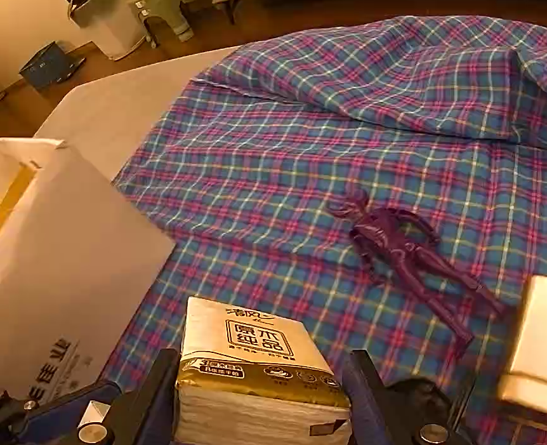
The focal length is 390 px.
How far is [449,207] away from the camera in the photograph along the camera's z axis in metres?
0.211

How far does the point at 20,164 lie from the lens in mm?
343

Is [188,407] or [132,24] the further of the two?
[132,24]

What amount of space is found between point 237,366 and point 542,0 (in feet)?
4.836

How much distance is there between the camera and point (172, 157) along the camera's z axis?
34.9cm

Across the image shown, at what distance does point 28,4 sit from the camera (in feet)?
7.693

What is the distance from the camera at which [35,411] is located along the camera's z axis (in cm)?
14.8

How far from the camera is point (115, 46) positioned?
206.2 cm

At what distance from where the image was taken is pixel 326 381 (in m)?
0.112

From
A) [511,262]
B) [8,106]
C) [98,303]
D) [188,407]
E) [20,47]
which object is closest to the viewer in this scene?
[188,407]

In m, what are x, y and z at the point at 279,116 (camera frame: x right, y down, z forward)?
(0.005, -0.090, 0.325)

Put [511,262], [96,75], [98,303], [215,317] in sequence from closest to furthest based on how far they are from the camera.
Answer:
[215,317]
[511,262]
[98,303]
[96,75]

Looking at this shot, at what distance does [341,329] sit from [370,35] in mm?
253

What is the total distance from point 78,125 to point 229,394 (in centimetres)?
57.7

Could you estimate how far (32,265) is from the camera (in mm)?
192

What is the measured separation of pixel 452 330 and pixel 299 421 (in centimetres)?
10.9

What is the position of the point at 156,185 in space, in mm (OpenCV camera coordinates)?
(-106, -34, 343)

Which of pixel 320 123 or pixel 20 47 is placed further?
pixel 20 47

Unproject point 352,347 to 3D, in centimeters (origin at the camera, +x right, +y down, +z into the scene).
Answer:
(4.1, 6.3, 19.0)

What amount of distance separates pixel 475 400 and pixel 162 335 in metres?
0.194

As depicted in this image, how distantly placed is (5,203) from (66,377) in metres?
0.237

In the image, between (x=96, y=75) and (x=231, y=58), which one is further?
(x=96, y=75)

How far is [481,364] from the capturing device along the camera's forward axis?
0.512 feet
